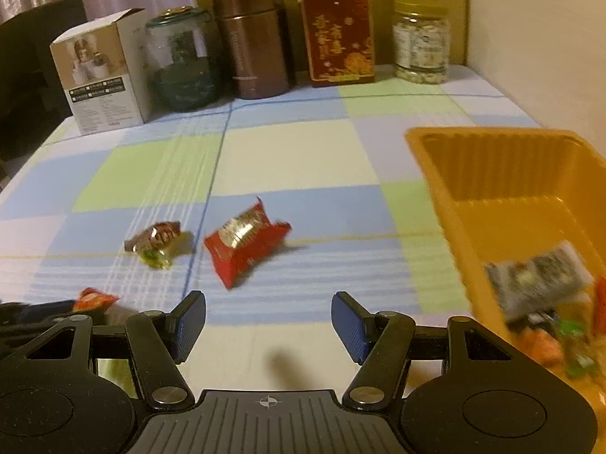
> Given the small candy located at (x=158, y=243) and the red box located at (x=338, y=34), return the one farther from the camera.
The red box.
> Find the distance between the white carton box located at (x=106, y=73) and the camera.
45 centimeters.
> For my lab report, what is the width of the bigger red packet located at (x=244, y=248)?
4 centimeters.
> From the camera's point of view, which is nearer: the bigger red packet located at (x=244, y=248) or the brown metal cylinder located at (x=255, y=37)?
The bigger red packet.
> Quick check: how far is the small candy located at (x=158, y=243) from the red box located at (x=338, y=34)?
40 centimeters.
